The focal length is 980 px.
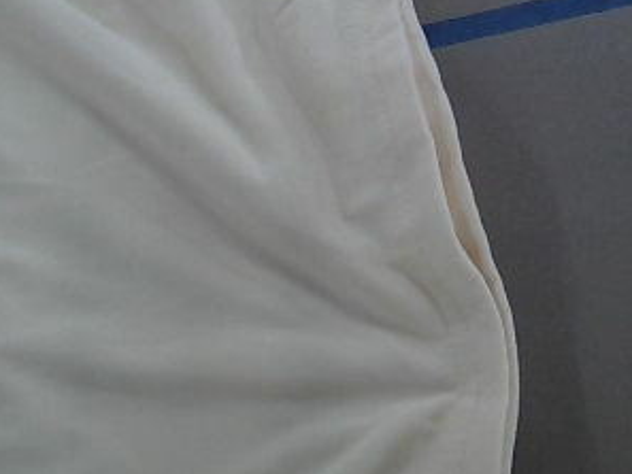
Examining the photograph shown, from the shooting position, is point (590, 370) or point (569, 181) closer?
point (590, 370)

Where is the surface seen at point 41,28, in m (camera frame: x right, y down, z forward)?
(-0.100, -0.076, 0.366)

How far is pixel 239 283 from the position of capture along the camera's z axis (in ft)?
1.063

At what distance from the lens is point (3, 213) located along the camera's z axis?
34.1cm

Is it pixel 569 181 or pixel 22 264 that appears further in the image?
pixel 22 264

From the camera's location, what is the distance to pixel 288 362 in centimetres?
30.9

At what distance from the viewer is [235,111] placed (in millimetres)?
338

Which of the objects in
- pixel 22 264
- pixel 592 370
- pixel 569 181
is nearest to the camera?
pixel 592 370

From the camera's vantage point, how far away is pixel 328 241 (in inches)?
12.65

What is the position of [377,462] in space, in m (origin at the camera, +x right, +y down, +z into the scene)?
(0.018, 0.067, 0.293)

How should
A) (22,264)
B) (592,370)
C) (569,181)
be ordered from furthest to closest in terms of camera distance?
1. (22,264)
2. (569,181)
3. (592,370)

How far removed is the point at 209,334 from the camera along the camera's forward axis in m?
0.317

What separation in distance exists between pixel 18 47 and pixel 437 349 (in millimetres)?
191

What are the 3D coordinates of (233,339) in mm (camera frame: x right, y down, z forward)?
(-26, 33, 315)

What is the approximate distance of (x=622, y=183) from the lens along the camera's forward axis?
307mm

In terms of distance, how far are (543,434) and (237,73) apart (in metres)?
0.160

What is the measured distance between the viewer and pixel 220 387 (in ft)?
1.018

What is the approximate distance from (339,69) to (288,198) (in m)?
0.047

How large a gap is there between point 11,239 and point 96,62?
70 mm

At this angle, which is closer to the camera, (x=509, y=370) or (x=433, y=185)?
(x=509, y=370)

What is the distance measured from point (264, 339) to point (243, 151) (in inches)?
2.55

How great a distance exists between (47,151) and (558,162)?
0.571 feet

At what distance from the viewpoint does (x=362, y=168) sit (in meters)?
0.323
